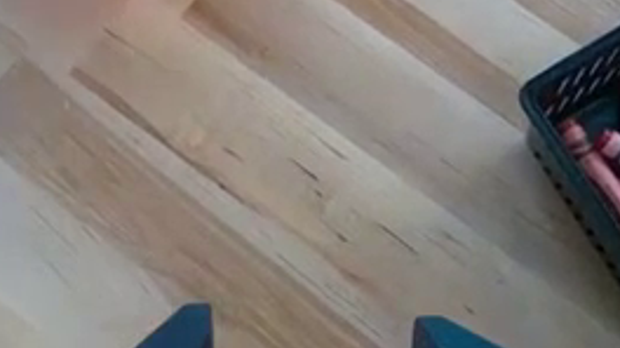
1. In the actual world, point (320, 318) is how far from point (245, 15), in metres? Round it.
Around 0.13 m.
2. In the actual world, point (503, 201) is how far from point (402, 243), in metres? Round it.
Around 0.04 m.
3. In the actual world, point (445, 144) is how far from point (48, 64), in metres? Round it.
Around 0.17 m.
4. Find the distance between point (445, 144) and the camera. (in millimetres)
Around 310 mm.
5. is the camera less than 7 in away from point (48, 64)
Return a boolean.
False
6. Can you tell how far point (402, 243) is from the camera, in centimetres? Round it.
Around 30 cm.
